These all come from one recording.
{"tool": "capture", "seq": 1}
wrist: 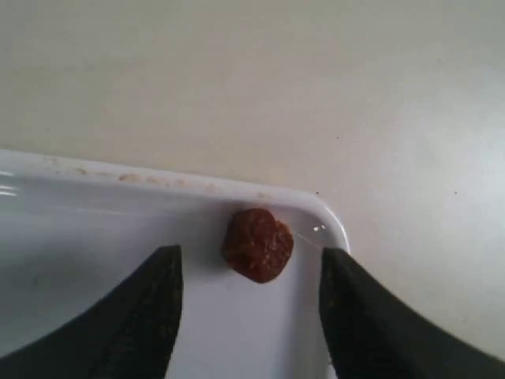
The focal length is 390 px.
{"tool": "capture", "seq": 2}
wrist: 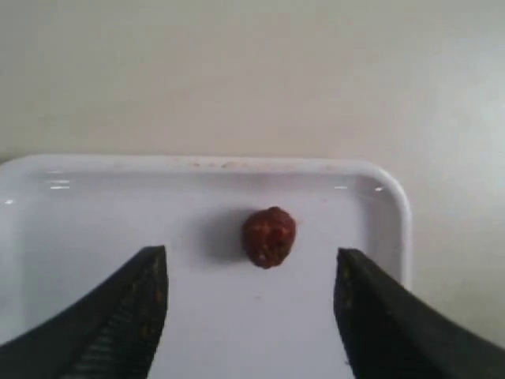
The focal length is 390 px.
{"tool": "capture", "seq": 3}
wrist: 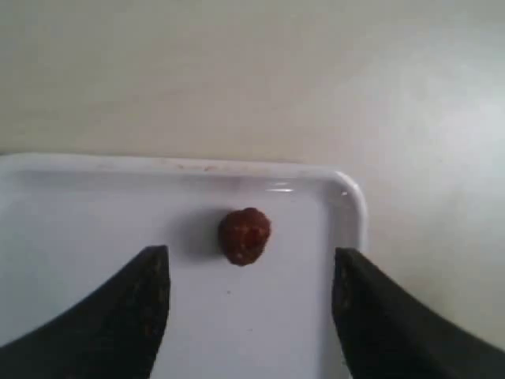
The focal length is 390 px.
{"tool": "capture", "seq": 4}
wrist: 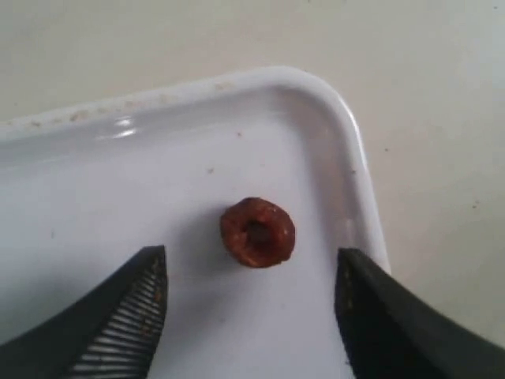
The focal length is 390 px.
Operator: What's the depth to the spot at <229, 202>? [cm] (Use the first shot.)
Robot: 14.7 centimeters
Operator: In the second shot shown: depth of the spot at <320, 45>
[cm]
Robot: 18.7 centimeters
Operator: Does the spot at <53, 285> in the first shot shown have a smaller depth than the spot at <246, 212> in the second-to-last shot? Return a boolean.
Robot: True
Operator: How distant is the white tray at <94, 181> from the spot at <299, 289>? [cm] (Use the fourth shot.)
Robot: 8.6 centimeters
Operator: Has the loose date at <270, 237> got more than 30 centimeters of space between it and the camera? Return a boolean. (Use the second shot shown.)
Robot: False
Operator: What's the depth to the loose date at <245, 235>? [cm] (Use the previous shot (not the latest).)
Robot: 17.2 centimeters
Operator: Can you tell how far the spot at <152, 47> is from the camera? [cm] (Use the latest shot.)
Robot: 13.9 centimeters
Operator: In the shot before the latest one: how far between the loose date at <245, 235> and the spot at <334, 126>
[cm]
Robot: 8.1 centimeters
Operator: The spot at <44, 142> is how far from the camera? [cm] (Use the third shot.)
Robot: 15.4 centimeters
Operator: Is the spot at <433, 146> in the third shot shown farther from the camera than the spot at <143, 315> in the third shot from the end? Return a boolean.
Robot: True
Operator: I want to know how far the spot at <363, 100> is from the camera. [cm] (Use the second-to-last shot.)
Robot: 21.8 centimeters
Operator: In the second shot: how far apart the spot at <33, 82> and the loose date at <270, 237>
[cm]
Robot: 11.3 centimeters
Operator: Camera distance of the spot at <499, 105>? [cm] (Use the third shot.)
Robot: 26.6 centimeters
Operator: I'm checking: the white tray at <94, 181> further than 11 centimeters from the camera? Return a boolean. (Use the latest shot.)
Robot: True
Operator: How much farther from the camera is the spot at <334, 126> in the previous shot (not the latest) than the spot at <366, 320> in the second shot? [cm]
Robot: 11.7 centimeters
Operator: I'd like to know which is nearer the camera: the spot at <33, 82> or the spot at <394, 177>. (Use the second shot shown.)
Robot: The spot at <33, 82>
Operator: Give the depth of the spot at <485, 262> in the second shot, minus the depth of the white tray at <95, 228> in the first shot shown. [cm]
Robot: 8.8 centimeters
